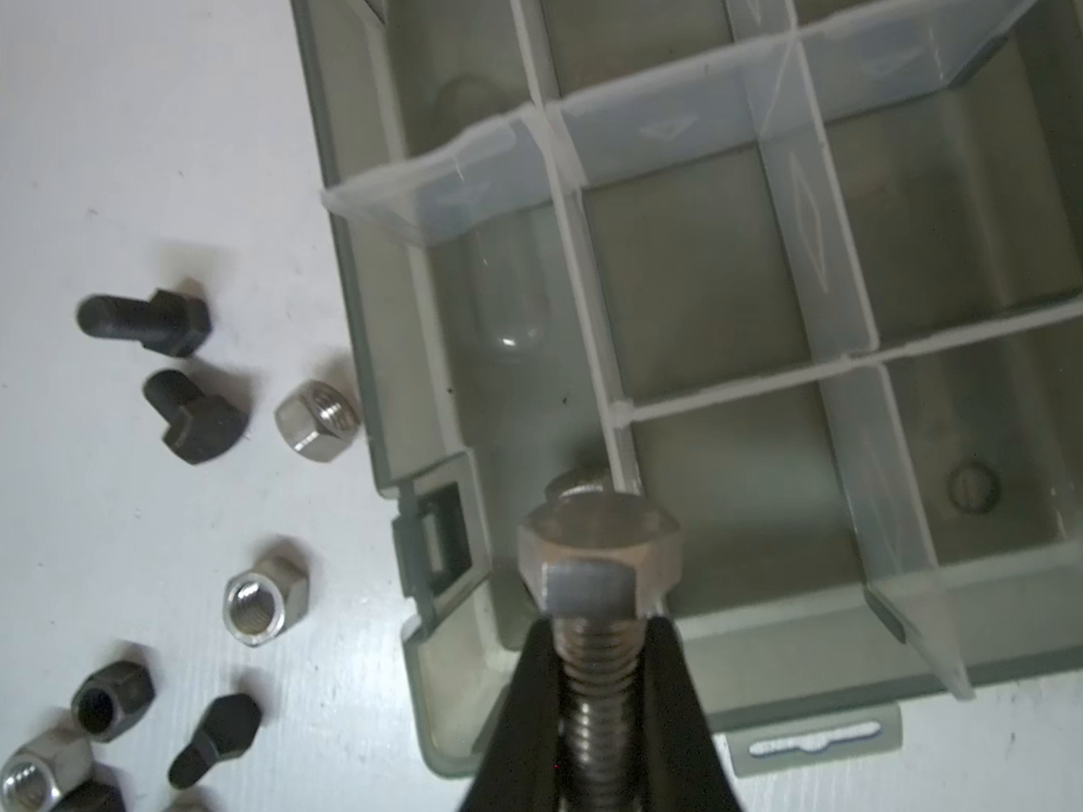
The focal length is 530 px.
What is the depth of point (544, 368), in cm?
18.3
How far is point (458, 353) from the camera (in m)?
0.19
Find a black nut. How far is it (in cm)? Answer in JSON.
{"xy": [111, 700], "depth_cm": 19.2}
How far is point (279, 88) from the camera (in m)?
0.20
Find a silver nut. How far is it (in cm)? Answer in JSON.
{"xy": [263, 592], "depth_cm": 18.9}
